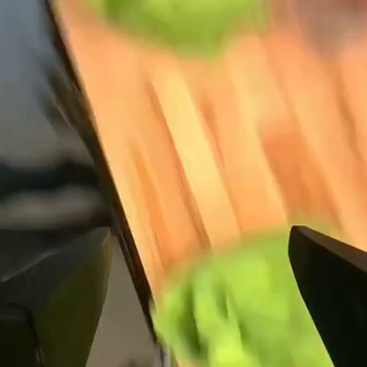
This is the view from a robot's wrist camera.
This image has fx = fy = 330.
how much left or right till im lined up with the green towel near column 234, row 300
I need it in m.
For the green towel near column 234, row 300: 0.048 m to the right.
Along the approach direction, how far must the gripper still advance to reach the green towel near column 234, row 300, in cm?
Approximately 16.5 cm.
